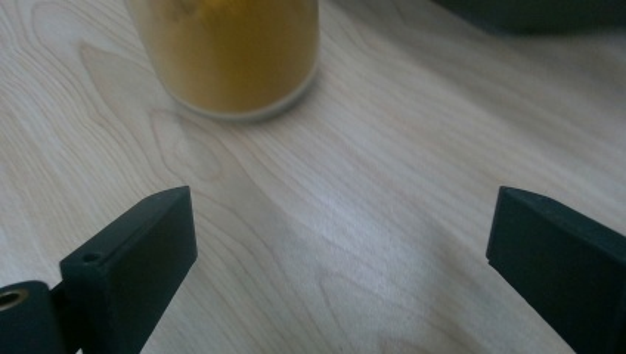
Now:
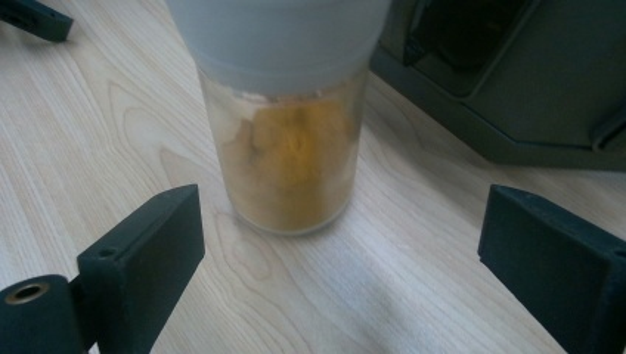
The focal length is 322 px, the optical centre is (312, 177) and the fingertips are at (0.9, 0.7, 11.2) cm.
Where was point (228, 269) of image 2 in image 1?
[166, 171]
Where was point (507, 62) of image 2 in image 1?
out of view
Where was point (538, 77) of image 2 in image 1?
out of view
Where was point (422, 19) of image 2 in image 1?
out of view
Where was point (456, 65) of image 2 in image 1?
out of view
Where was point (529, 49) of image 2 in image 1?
out of view
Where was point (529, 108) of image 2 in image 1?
out of view
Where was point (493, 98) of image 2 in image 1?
out of view
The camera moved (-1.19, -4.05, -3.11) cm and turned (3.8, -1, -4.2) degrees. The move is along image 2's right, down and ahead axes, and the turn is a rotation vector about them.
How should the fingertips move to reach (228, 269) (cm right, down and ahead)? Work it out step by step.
Same point in image 1: (166, 171)
Lens distortion: small
Corrected for the turn = (166, 171) rotated by (-3.8, 1, 4.2) degrees = (173, 182)
Shift in y = 182 - 269 = -87 px
Pixels from centre = 182 - 177 = 5 px
Depth = (focal length × move down - pixels from centre × move ahead) / shift = (322 × (-4.05) - 5 × (-3.11)) / (-87) = (-1304.1 - (-15.55)) / (-87) = -1288.55 / (-87) = 14.8 cm
Right of the camera = (x - centre x) × depth / focal length = (228 - 312) × 14.8 / 322 = -3.9 cm
Down from the camera = (y - centre y) × depth / focal length = (269 - 177) × 14.8 / 322 = 4.2 cm
Offset = (right, down, depth) - fingertips = (-3.9, 4.2, 14.8) - (0.9, 0.7, 11.2) = (-4.8, 3.5, 3.6) cm
Between the fingers? no
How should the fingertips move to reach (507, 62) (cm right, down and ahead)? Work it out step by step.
Same point in image 1: out of view, so can't triangulate
Depth ≈ 12.8 cm
Right of the camera = (x - centre x) × depth / focal length = (507 - 312) × 12.8 / 322 = 7.8 cm
Down from the camera = (y - centre y) × depth / focal length = (62 - 177) × 12.8 / 322 = -4.6 cm
Offset = (right, down, depth) - fingertips = (7.8, -4.6, 12.8) - (0.9, 0.7, 11.2) = (6.9, -5.3, 1.6) cm
Between the fingers? no
